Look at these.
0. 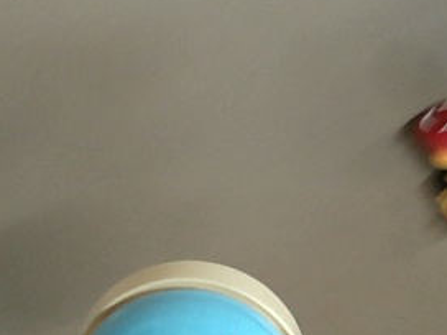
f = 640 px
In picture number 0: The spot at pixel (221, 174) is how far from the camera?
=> About 34.9 centimeters.
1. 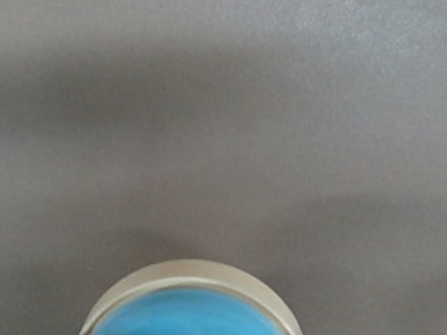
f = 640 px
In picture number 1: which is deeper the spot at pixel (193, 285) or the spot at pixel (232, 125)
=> The spot at pixel (232, 125).
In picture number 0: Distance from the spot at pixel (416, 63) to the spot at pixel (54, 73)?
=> About 19.4 centimeters.
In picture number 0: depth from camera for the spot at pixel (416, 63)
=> About 34.9 centimeters.
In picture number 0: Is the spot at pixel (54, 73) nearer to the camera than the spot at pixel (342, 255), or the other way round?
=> The spot at pixel (54, 73).
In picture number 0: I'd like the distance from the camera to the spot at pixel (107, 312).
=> About 16.0 centimeters.
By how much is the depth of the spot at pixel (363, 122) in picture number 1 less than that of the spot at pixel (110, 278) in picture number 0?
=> 13.5 centimeters.
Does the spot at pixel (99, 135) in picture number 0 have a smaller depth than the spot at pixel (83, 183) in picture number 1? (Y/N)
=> N.
